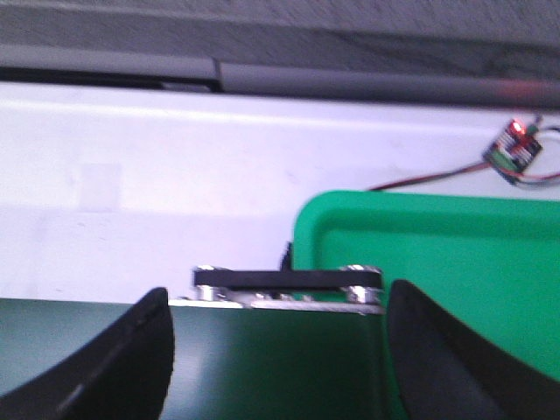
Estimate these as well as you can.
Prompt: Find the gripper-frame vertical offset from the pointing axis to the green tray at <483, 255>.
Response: down 8.6 cm

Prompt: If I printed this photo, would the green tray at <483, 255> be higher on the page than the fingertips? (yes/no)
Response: yes

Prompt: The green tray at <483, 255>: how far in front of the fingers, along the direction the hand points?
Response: approx. 19.9 cm

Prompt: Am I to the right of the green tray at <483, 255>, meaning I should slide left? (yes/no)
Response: no

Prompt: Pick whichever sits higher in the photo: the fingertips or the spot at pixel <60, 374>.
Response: the fingertips

